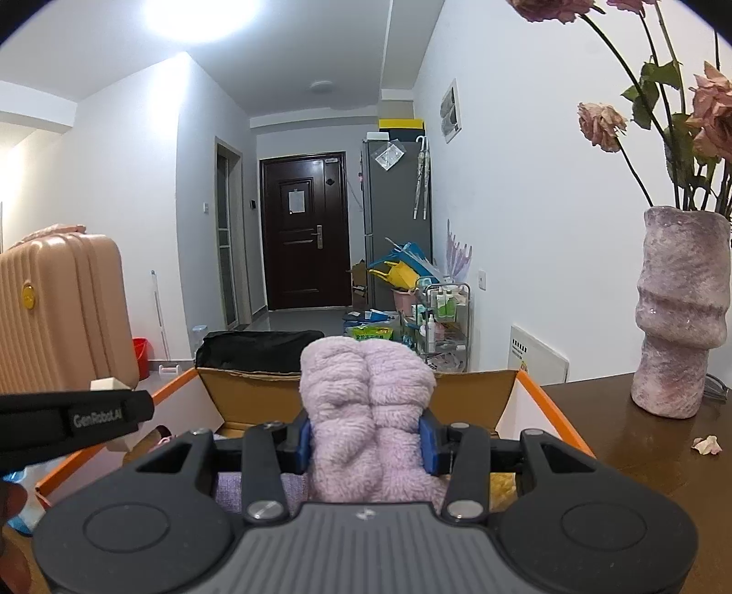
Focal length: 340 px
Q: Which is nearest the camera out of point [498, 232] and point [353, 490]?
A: Point [353, 490]
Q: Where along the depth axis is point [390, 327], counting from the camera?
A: 2.59 m
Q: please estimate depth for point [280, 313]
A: 4.59 m
